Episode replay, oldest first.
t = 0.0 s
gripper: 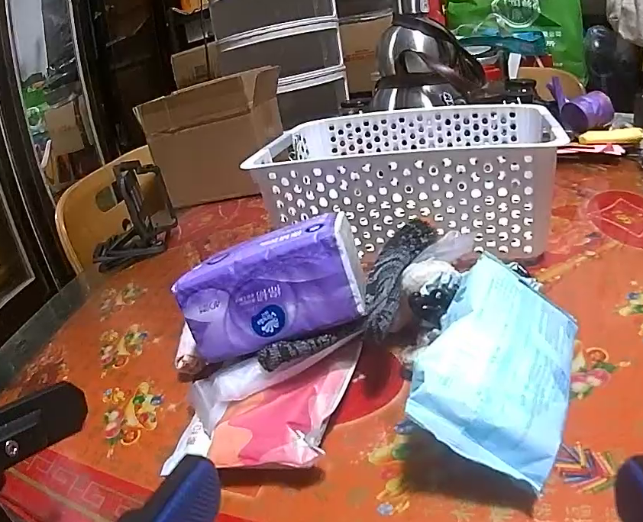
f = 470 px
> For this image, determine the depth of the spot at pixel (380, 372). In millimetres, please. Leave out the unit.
341
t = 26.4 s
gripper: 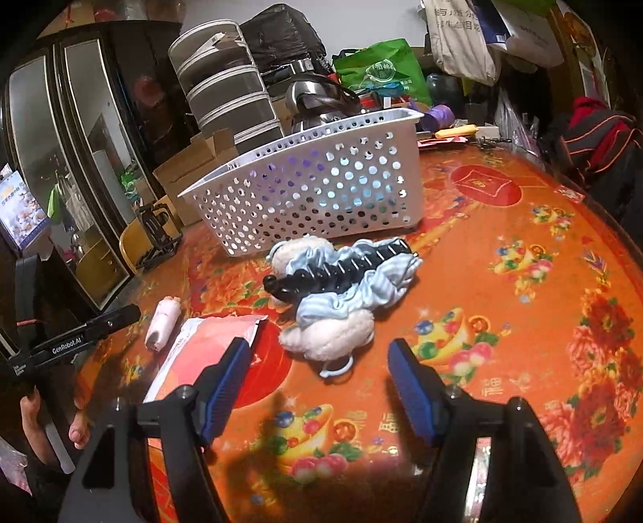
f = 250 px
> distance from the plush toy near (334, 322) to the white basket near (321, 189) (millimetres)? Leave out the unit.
148
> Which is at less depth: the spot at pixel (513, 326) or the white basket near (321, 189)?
spot at pixel (513, 326)
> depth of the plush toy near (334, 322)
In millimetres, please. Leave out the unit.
145
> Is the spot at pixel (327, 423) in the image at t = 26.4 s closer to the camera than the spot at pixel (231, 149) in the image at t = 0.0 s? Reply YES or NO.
YES
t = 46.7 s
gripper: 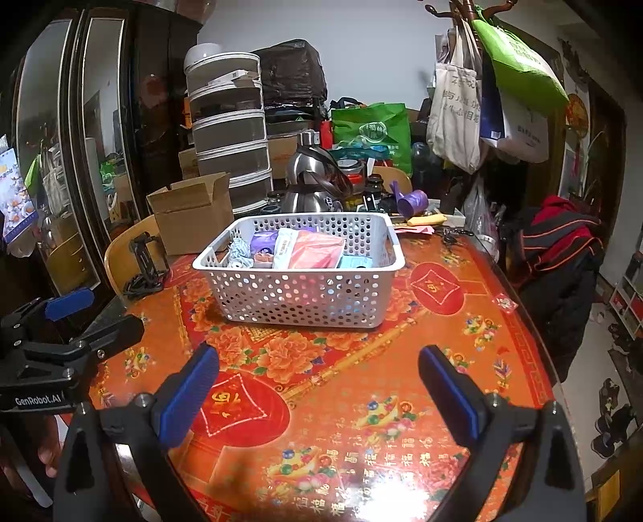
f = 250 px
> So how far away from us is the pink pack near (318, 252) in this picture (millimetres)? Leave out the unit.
400
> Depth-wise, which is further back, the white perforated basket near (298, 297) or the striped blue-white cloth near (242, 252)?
striped blue-white cloth
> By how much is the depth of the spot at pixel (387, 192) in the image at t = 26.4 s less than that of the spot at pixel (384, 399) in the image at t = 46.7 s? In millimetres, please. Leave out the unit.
50
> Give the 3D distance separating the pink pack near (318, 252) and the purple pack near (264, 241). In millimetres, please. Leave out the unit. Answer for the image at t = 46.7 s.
104
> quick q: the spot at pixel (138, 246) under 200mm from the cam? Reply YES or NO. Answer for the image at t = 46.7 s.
NO
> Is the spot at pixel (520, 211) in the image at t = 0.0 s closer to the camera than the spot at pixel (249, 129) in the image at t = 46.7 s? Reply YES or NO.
YES
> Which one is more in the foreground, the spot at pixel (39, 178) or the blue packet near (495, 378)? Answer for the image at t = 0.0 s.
blue packet near (495, 378)
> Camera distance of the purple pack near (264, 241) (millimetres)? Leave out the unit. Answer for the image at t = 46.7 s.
430
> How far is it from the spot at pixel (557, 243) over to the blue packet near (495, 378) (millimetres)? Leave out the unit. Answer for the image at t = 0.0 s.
285
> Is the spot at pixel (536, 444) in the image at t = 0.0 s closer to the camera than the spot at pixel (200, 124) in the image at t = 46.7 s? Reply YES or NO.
YES
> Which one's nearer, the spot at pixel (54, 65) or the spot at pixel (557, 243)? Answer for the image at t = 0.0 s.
spot at pixel (557, 243)
